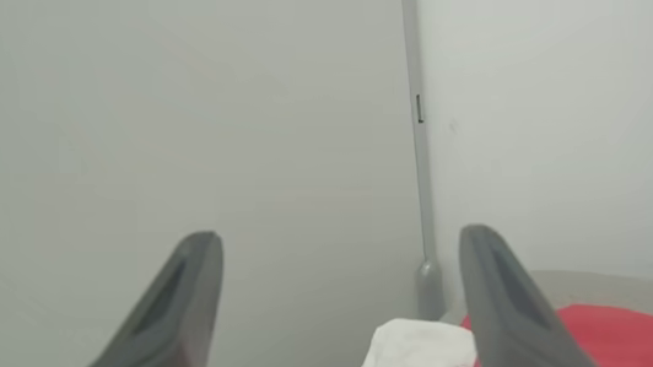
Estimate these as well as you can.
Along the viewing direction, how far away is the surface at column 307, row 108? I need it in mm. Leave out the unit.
594
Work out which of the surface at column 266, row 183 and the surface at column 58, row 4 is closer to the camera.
surface at column 58, row 4
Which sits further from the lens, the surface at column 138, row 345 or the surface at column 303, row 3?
surface at column 303, row 3
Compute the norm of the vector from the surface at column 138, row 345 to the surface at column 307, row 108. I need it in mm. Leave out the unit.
521
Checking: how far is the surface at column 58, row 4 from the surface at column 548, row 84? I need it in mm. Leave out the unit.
495
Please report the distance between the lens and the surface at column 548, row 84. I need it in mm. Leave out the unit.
660
